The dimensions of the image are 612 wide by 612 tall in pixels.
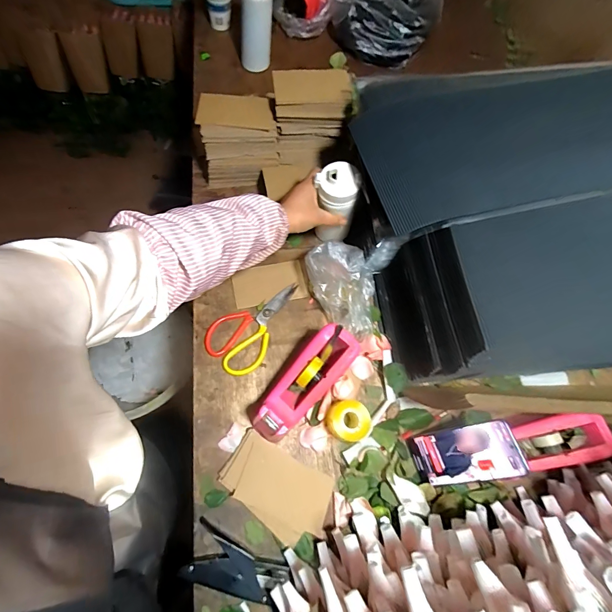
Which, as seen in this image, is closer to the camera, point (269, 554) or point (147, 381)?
point (269, 554)

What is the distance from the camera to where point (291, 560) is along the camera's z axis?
54.2 centimetres

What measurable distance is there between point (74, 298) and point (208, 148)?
1.551ft

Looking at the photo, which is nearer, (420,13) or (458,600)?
(458,600)

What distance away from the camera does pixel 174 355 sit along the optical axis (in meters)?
1.300

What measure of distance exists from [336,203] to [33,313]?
0.452 metres

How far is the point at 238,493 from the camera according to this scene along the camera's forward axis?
0.558m

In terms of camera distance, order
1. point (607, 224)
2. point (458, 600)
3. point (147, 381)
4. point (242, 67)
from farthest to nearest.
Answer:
point (147, 381)
point (242, 67)
point (607, 224)
point (458, 600)

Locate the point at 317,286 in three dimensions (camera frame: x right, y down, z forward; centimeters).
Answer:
(1.6, -3.7, 62.0)

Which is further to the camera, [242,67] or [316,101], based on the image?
[242,67]

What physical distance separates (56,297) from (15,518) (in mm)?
142

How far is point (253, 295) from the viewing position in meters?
0.668

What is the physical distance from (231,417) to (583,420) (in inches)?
21.06

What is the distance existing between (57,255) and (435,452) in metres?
0.587

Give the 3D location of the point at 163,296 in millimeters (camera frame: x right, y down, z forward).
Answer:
(-153, -11, 361)

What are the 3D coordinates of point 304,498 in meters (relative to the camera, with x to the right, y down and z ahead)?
(-0.007, 0.297, 0.583)

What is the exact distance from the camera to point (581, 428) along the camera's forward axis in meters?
0.592

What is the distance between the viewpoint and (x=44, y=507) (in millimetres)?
236

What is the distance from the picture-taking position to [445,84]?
0.522 metres

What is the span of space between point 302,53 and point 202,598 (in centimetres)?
123.7

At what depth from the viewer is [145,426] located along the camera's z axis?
3.138 feet

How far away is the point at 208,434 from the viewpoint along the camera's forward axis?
23.11 inches

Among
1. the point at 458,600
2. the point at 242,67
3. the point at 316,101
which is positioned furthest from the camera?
the point at 242,67
